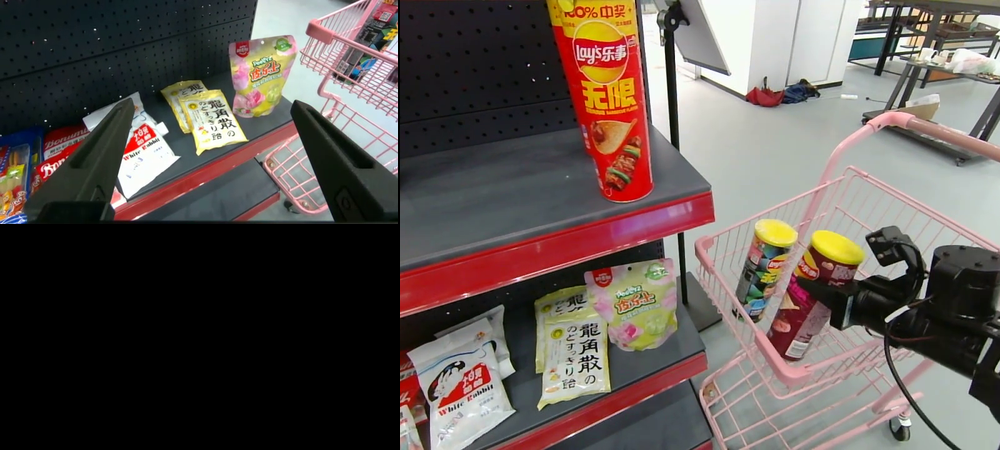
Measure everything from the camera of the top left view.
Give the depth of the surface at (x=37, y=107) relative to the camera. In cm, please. That's 48.7 cm.
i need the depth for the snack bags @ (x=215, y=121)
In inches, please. 20.5 in or so.
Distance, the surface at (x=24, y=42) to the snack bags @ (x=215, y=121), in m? I get 0.438 m.
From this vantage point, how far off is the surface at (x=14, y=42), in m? Roughly 0.394 m from the viewpoint.
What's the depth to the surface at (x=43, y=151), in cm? The depth is 48.3 cm.
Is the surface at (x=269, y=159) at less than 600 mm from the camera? no
